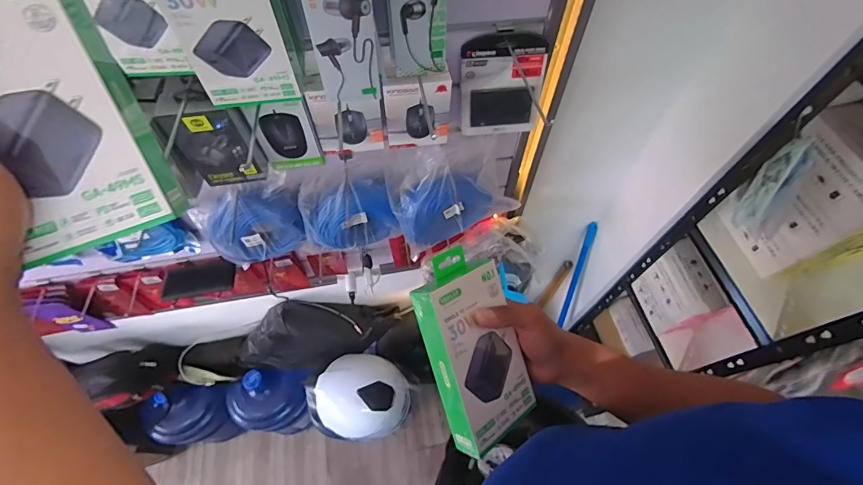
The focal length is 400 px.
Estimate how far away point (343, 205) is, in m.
0.715
